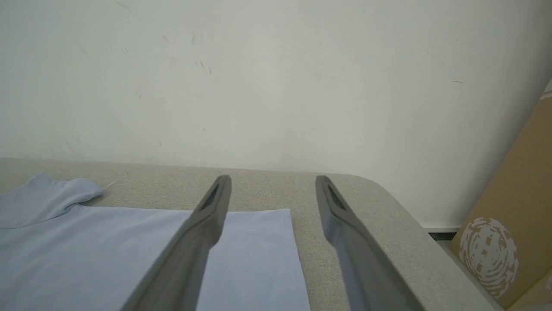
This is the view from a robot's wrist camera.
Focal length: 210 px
Estimate how far from the lens the spot at (103, 170) is.
a: 21.7 centimeters b: 43.3 centimeters
b
Estimate how far from the lens the spot at (372, 274) is.
a: 9.8 centimeters b: 6.3 centimeters
b
Estimate how far from the lens the spot at (147, 68) is.
a: 50.1 centimeters b: 87.1 centimeters
a
Estimate how far from the lens the spot at (179, 54) is.
a: 30.3 centimeters b: 49.2 centimeters
b
Estimate how far from the lens the spot at (148, 242) is.
a: 26.4 centimeters b: 41.7 centimeters c: 16.8 centimeters
a
